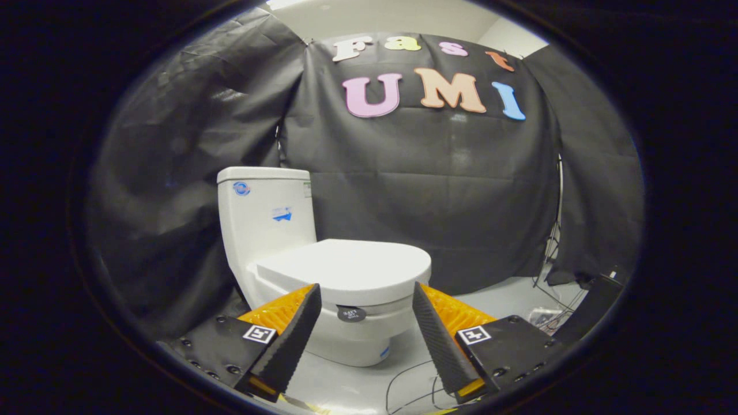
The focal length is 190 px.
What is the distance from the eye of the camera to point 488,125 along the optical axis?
0.68 meters

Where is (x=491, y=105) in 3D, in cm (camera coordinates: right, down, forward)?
(59.8, -63.4, 65.4)

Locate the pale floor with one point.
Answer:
(507,300)

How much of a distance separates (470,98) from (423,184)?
1.893ft

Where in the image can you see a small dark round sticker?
(351, 314)

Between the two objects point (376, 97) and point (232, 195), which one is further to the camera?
point (376, 97)

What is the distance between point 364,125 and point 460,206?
2.005 feet

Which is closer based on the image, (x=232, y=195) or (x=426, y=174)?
(x=232, y=195)

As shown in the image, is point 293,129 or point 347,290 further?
point 293,129

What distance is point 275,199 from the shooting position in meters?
0.52

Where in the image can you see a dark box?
(587,308)

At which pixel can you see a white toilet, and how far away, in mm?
[271,231], 502 mm

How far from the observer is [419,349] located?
17.27 inches

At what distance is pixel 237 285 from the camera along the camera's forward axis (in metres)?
0.54

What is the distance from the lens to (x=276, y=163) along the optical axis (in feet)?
2.67

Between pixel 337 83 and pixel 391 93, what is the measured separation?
0.33m

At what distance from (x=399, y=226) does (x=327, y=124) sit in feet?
2.21

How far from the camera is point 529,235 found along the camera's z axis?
2.366 feet

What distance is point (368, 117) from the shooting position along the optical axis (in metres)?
0.79

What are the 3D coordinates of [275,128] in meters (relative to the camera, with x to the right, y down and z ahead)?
(-0.495, -0.507, 0.774)

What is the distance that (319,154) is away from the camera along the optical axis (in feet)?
2.80
